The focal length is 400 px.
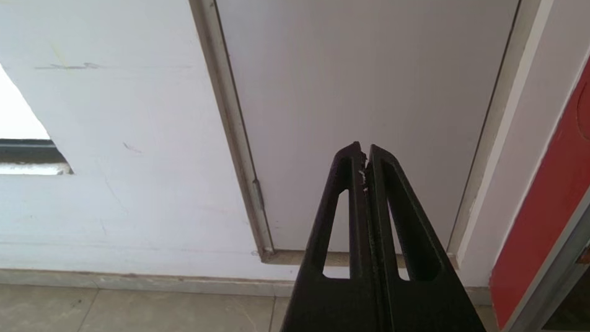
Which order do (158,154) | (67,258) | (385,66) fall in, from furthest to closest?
(67,258) → (158,154) → (385,66)

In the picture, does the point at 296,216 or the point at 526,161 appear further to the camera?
the point at 296,216

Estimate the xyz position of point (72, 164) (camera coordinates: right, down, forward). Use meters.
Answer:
(-0.517, -0.003, 1.013)

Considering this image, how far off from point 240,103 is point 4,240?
37.10 inches

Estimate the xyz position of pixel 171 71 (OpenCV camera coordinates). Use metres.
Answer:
(-0.225, -0.177, 0.790)

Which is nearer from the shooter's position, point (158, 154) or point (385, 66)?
point (385, 66)

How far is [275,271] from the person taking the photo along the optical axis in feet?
4.04

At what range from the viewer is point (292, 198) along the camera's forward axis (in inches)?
40.82

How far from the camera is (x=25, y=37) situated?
0.79 m

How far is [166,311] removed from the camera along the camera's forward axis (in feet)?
4.30

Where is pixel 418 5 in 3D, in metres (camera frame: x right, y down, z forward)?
(0.205, -0.264, 0.666)

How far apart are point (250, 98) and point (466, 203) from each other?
0.57 m

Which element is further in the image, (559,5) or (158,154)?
(158,154)

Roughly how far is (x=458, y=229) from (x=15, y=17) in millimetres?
1041

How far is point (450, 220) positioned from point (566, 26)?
538 mm

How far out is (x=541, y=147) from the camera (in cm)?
78.4

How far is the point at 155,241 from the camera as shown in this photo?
1.19 metres

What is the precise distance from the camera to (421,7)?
667 mm

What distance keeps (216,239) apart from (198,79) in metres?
0.51

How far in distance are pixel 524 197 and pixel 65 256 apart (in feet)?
4.31

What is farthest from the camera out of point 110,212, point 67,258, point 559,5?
point 67,258

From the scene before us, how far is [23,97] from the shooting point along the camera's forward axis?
2.910ft

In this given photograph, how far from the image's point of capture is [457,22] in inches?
26.55
